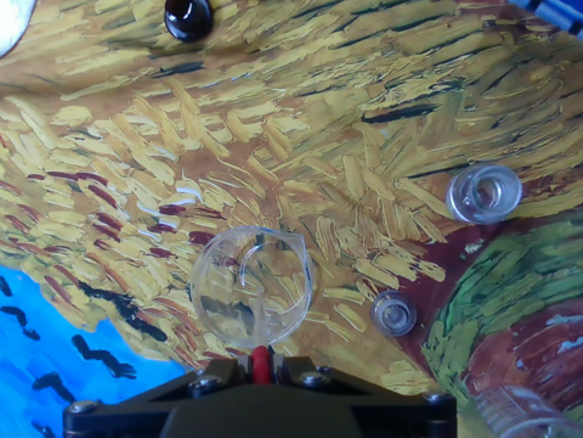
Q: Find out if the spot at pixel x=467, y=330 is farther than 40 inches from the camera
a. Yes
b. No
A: b
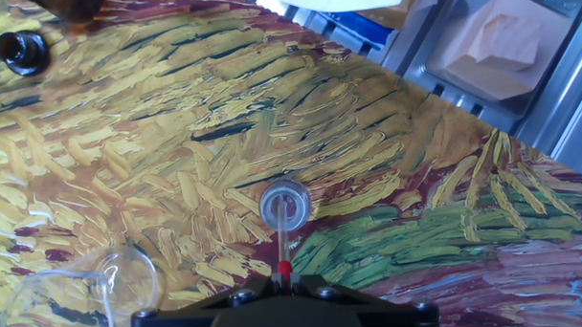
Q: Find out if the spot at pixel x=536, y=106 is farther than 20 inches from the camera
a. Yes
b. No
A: b
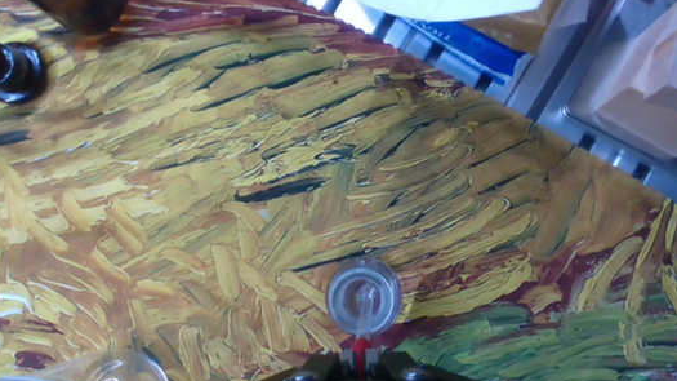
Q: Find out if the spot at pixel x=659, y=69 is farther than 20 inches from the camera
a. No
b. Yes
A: a
